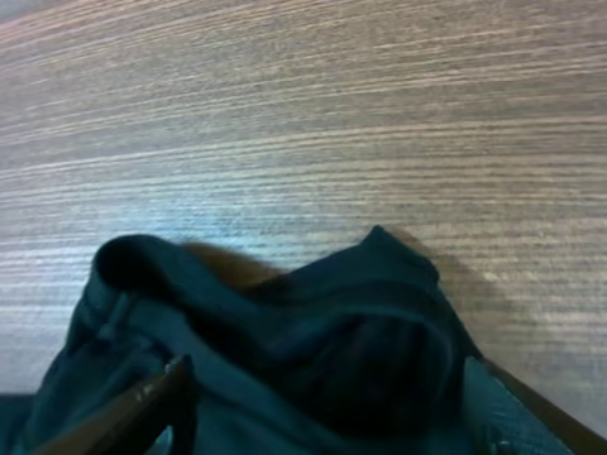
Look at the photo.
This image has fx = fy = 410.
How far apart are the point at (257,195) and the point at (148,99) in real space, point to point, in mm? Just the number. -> 79
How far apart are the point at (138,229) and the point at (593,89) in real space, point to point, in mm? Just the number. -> 177
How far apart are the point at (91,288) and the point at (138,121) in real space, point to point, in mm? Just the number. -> 81
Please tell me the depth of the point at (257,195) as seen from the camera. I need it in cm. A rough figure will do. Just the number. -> 16
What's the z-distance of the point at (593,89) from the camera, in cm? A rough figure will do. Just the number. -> 12
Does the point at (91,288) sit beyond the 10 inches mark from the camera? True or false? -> False.
